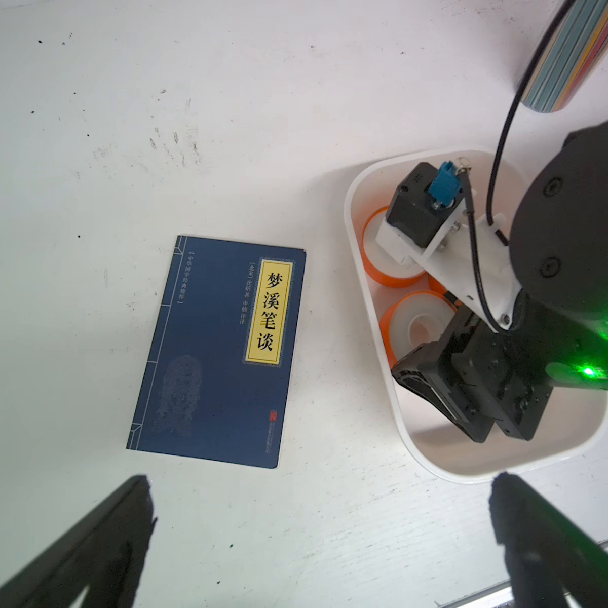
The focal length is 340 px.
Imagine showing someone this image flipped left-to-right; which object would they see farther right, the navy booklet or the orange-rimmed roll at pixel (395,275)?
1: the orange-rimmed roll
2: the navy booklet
2: the navy booklet
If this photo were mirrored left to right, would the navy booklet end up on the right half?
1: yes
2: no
1: yes
